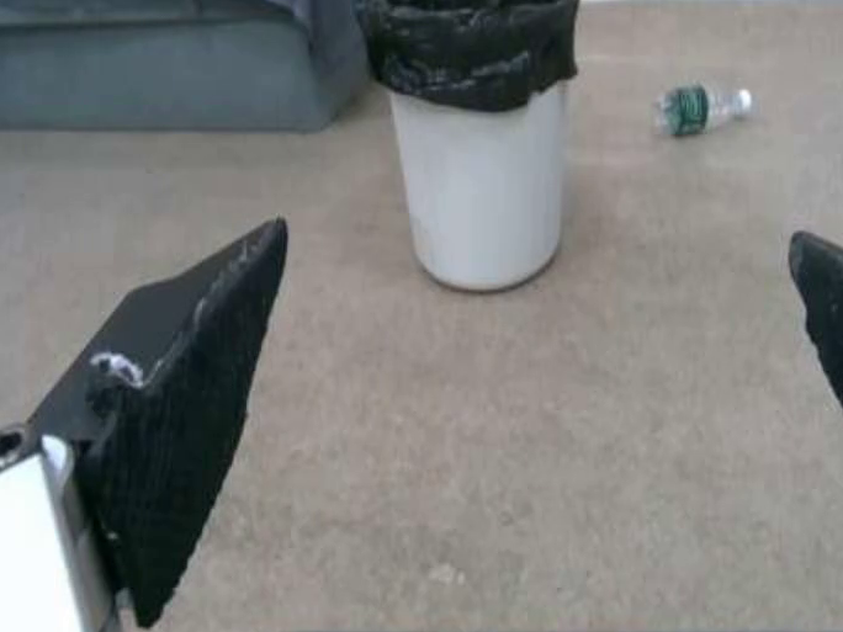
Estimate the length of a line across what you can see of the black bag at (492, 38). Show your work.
Physical span ~ 22.8 cm
Edge pixels: (366, 38), (573, 38)
Apparent span = 573 - 366 = 207 px
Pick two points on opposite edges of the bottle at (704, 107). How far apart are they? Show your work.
Physical span ~ 17.1 cm
Edge pixels: (656, 116), (752, 100)
Apparent span = sqrt((752 - 656)**2 + (116 - 100)**2) = 97 px
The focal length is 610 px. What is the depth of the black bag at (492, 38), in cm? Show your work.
Distance from the camera = focal length * physical span / apparent span = 610 * 22.8 / 207 = 67.2 cm
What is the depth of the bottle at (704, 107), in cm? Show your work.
Distance from the camera = focal length * physical span / apparent span = 610 * 17.1 / 97 = 107.5 cm
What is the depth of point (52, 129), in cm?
128.7
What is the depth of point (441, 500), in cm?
52.4
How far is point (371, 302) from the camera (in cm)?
74.8
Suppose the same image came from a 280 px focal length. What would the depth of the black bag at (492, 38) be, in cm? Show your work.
Distance from the camera = focal length * physical span / apparent span = 280 * 22.8 / 207 = 30.8 cm
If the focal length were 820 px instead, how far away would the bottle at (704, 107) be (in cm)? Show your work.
Distance from the camera = focal length * physical span / apparent span = 820 * 17.1 / 97 = 144.6 cm
